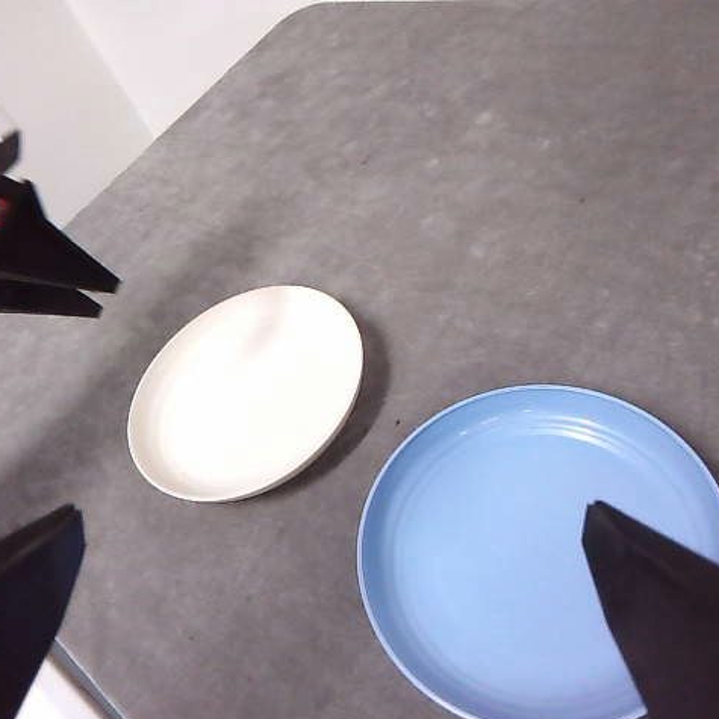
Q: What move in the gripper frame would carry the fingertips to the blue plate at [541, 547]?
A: right by 117 mm; down by 166 mm; forward by 218 mm
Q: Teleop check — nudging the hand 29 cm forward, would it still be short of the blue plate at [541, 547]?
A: nope
